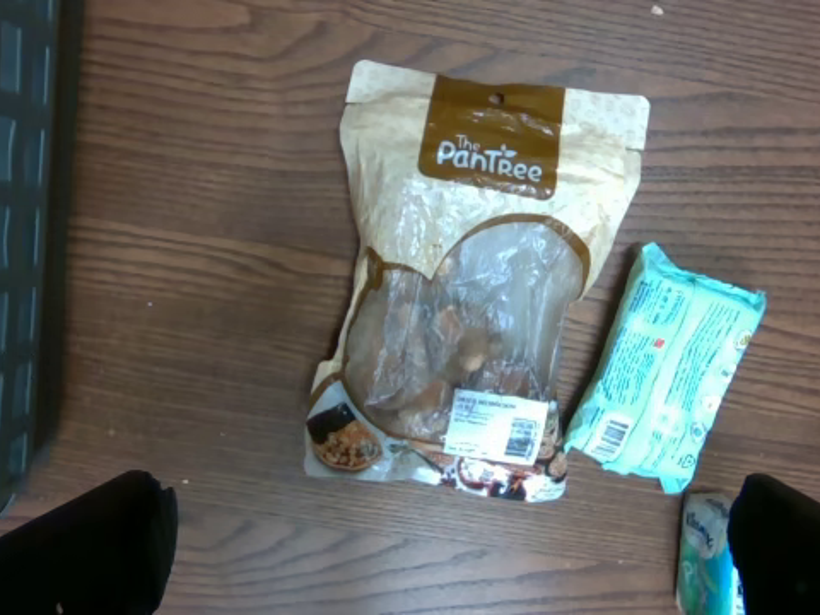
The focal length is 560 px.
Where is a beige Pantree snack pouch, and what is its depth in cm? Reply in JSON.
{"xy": [494, 168], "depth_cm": 28.0}
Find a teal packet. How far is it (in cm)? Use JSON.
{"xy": [689, 316], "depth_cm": 29.2}
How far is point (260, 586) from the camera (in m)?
0.335
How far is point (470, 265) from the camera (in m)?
0.284
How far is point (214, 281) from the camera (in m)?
0.311
